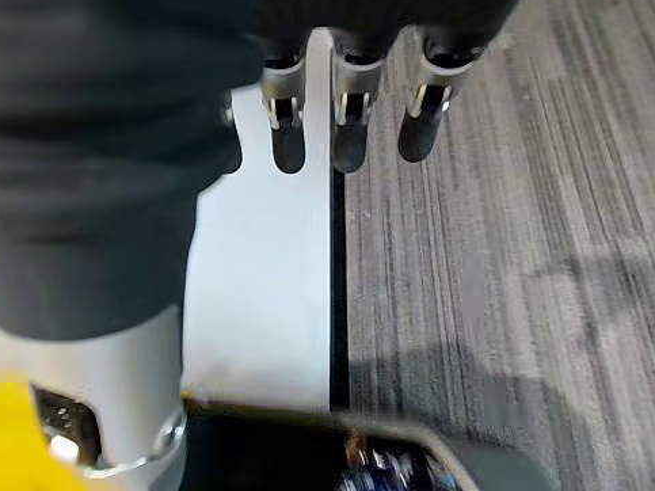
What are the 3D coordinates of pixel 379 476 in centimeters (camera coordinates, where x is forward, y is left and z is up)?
(46.9, -5.4, -24.9)

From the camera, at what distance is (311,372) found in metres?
0.658

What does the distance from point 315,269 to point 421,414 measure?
273 mm

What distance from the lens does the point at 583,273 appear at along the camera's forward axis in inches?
23.73

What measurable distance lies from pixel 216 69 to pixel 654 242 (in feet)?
2.165

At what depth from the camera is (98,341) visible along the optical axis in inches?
2.15

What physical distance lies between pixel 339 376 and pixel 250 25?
706mm

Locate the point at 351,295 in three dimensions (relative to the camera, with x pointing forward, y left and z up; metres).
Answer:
(0.766, -0.043, -0.088)

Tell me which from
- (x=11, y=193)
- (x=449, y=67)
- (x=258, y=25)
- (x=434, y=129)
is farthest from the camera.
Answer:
(x=434, y=129)

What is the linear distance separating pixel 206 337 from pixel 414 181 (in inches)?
18.43

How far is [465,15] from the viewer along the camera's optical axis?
7.7 centimetres

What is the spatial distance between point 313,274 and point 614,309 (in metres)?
0.402

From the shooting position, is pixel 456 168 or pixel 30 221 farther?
pixel 456 168

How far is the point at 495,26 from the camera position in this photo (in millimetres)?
84

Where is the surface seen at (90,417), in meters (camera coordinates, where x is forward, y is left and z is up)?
(0.059, 0.035, -0.025)

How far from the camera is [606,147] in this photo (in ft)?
2.108

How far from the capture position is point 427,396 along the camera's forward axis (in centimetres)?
64.2

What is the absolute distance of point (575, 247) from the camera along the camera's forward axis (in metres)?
0.618

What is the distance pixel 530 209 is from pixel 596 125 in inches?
5.62

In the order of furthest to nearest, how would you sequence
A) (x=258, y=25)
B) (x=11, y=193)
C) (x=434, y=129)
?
(x=434, y=129)
(x=258, y=25)
(x=11, y=193)

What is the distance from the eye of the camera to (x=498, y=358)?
24.21 inches

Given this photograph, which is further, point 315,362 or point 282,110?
point 315,362

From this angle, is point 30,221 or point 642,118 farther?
point 642,118
